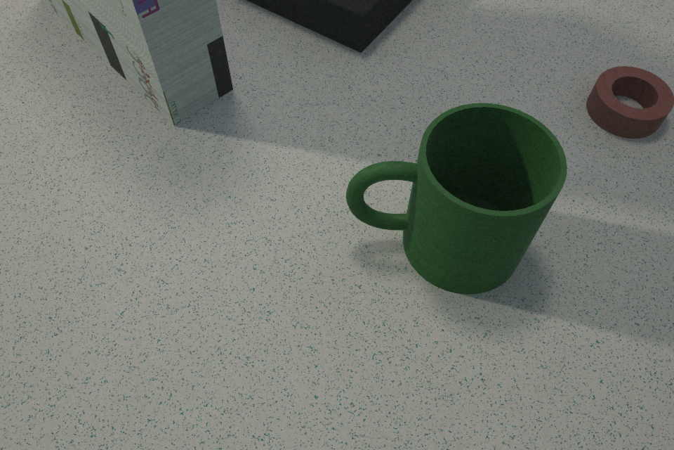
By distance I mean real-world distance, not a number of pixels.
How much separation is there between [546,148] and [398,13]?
0.230 m

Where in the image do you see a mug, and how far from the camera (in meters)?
[478, 174], 0.354 meters

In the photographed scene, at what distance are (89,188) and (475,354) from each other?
26.7cm

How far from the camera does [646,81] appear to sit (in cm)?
41.1

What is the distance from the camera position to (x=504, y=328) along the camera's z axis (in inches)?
12.89

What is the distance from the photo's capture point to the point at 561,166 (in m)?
0.285

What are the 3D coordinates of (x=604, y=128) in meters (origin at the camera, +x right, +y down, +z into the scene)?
(0.192, -0.069, 0.410)

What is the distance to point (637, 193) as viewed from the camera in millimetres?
380

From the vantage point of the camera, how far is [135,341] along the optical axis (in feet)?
1.053

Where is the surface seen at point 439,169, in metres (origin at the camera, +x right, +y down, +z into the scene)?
(0.062, -0.034, 0.345)

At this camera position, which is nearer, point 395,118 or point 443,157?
point 443,157

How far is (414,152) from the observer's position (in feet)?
1.305

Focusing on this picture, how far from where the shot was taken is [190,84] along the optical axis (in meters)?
0.394

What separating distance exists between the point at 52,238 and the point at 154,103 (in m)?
0.120

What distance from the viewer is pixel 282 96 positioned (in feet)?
1.398

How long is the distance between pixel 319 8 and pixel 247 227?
193 mm

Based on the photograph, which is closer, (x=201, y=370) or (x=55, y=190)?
(x=201, y=370)
